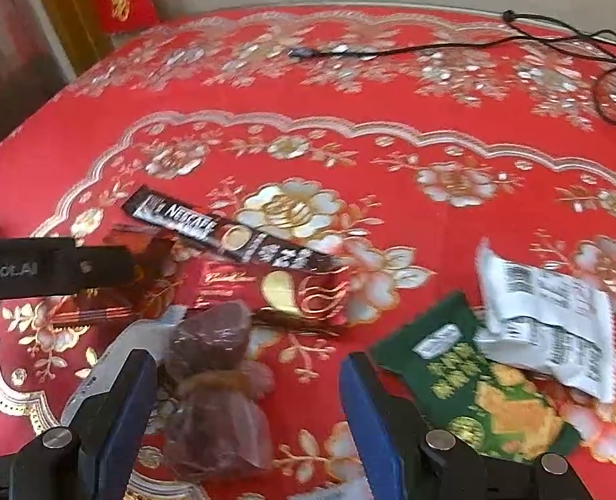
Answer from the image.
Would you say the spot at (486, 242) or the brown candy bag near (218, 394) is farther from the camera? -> spot at (486, 242)
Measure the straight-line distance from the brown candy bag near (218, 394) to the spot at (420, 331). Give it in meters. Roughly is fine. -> 0.09
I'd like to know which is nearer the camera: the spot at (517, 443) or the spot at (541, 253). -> spot at (517, 443)
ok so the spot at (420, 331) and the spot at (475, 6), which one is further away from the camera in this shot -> spot at (475, 6)
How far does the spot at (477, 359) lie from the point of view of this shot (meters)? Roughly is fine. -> 0.16
